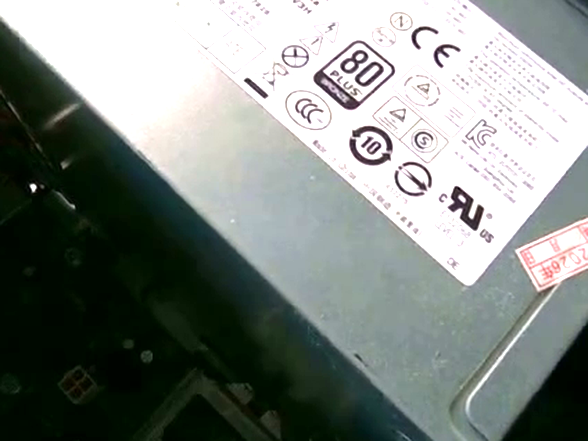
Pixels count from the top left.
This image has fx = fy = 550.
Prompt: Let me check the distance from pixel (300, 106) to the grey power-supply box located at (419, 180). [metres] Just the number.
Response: 0.022

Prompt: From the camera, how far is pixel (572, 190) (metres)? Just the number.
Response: 0.086

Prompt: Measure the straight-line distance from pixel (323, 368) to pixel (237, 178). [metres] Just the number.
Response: 0.034

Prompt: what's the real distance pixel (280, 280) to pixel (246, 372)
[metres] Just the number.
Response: 0.129

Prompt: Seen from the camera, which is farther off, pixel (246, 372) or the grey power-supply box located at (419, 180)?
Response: pixel (246, 372)

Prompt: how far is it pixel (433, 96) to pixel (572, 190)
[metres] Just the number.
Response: 0.027

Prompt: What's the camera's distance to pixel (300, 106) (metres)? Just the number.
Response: 0.087

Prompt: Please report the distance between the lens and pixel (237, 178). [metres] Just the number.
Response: 0.081

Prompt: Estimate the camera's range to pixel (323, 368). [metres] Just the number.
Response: 0.089

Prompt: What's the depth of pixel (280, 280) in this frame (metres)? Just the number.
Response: 0.077

